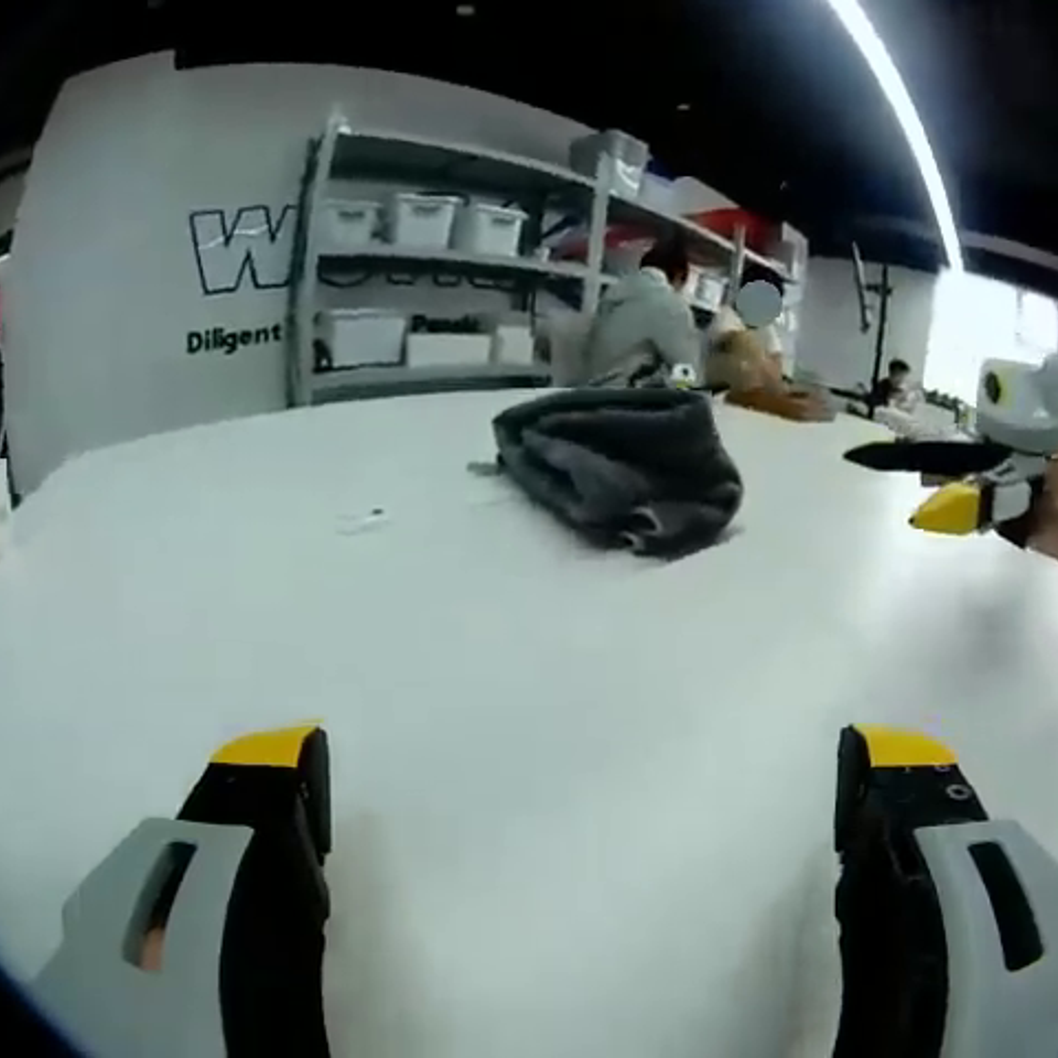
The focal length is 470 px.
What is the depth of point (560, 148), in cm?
245.7
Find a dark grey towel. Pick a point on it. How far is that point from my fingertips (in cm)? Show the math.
Where the fingertips would meet: at (569, 708), depth ≈ 12.4 cm
Dark grey towel: at (631, 468), depth ≈ 32.2 cm
Forward = object depth − fingertip depth = 32.2 − 12.4 = 19.8 cm
Right of the fingertips ≈ 3.9 cm
Down from the fingertips ≈ -9.2 cm
Straight-line distance = √(forward² + right² + down²) = √(19.8² + 3.9² + (-9.2)²) = 22.2 cm
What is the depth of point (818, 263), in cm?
466.9
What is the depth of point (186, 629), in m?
0.18
